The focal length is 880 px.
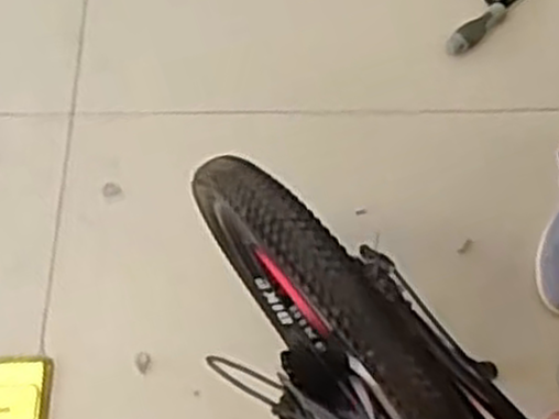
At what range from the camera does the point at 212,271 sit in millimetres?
1280

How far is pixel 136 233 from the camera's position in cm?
130.4

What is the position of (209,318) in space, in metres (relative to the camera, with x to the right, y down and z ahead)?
(-0.090, 0.147, 1.248)

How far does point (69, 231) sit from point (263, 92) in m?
0.334

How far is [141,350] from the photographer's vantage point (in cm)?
122.5

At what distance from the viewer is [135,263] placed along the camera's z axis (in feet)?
4.218

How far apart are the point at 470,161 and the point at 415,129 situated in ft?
0.322

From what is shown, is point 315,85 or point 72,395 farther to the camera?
point 315,85

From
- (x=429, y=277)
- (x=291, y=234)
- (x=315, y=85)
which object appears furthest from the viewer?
(x=315, y=85)

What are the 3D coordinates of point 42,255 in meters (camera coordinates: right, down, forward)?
(-0.311, 0.061, 1.282)

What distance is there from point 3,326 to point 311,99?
515 millimetres

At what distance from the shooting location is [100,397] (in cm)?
120.7

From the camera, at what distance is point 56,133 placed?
4.433 ft

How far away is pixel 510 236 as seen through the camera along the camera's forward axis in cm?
119.8

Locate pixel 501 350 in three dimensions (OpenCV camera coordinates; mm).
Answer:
(297, 191, 1162)

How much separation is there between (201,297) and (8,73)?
1.539 ft

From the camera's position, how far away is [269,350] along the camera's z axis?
47.39 inches

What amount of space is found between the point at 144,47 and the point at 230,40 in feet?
0.422

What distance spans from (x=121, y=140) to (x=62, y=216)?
0.136 m

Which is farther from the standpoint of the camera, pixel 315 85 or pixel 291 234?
pixel 315 85

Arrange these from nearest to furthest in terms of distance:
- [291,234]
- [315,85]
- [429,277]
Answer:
[291,234] → [429,277] → [315,85]

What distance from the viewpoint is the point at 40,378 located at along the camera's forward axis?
1.212m
